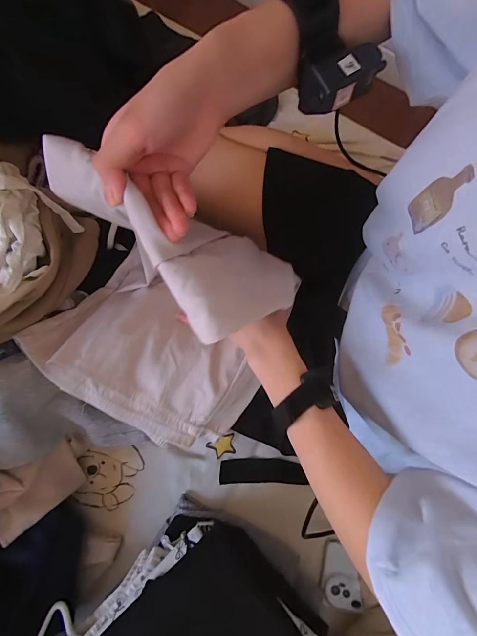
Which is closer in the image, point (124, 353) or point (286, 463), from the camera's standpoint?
point (124, 353)

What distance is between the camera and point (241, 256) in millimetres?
302

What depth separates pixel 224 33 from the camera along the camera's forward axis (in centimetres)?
21.8

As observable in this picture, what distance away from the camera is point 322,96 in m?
0.237

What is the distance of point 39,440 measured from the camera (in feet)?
1.273

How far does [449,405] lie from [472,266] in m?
0.093

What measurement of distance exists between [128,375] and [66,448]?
0.549 ft

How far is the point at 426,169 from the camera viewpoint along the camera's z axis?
0.229m

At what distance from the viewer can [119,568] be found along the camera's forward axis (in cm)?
42.7

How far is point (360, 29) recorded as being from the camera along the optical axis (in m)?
0.253

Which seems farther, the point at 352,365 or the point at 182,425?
the point at 182,425

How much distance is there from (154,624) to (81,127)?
0.627 meters

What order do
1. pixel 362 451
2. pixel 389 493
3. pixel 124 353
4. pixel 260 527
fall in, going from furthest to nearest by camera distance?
pixel 260 527 > pixel 124 353 > pixel 362 451 > pixel 389 493

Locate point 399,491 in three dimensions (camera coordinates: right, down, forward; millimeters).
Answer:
(116, 124, 229)

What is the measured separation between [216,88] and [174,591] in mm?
531

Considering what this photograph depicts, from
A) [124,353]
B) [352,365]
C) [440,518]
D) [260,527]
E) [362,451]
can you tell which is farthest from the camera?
[260,527]

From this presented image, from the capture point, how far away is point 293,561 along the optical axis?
0.415m

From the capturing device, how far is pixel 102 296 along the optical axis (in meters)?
0.439

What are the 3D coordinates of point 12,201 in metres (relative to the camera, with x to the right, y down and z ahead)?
(-0.232, -0.120, 0.327)

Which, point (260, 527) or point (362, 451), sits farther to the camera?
point (260, 527)

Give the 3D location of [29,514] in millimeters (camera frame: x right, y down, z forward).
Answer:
(-244, 229, 371)

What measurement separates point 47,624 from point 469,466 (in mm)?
465

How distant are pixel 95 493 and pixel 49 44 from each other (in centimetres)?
61.2
